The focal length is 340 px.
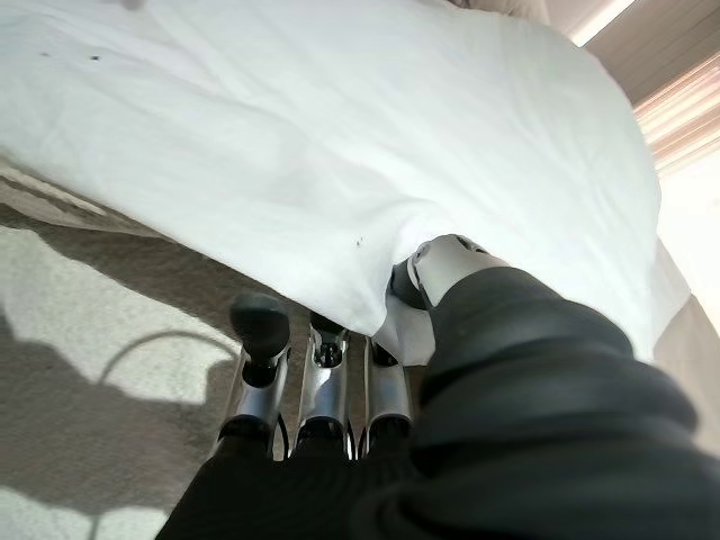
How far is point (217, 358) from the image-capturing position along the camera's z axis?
0.241m

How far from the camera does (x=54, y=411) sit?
0.209m

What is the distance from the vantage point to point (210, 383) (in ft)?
0.766

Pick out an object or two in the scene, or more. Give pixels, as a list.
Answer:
- duvet hem [339, 295]

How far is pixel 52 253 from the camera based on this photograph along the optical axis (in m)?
0.228

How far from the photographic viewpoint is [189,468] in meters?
0.216

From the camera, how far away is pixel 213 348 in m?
0.242
